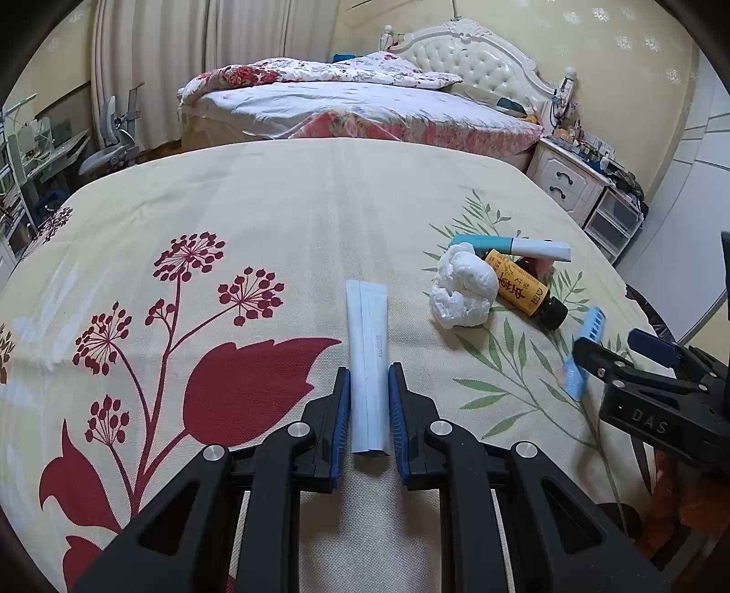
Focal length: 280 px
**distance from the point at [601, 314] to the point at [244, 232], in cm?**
It comes to 28.1 cm.

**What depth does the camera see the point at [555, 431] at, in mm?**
It's about 119 mm away.

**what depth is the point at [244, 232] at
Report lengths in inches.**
Its depth is about 7.3 in.

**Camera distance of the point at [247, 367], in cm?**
Maybe 12.3 cm.

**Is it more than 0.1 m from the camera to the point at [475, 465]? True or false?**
false

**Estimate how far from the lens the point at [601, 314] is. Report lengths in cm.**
Looks like 16.3 cm.

